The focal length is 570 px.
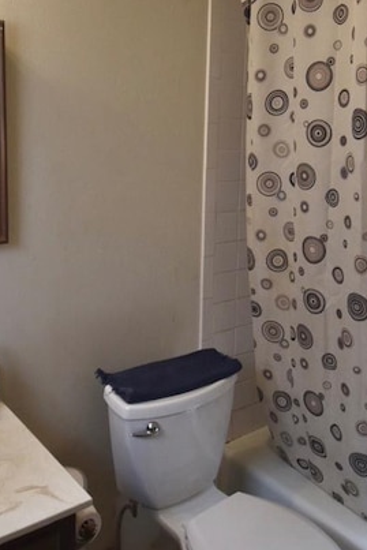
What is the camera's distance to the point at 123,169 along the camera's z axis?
173 centimetres

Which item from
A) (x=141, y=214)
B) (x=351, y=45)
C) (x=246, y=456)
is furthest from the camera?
(x=246, y=456)

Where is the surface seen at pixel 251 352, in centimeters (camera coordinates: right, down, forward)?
(26, 28, 222)

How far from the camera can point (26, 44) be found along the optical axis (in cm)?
147

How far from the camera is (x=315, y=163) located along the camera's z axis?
66.3 inches

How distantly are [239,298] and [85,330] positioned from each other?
2.04 ft

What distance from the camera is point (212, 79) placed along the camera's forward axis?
1861 millimetres

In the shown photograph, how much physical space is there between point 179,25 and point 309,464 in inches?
59.7

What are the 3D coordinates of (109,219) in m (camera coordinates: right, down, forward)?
(-0.23, -0.18, 1.73)

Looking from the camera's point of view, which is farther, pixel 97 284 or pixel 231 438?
pixel 231 438

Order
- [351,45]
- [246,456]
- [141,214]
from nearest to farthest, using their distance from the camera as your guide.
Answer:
[351,45], [141,214], [246,456]

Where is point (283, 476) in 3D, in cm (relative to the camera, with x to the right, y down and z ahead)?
(34, 67, 202)

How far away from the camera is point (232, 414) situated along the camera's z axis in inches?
87.1

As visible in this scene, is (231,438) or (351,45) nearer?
(351,45)

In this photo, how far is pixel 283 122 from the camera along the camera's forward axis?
1.74m

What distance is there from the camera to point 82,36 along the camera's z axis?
1.55 metres

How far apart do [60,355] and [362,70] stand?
3.90 ft

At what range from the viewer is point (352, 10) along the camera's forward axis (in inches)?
58.7

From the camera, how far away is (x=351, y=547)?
1774mm

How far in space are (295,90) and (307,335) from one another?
0.77 meters

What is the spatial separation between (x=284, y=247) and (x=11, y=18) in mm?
1059

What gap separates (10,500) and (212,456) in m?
0.78
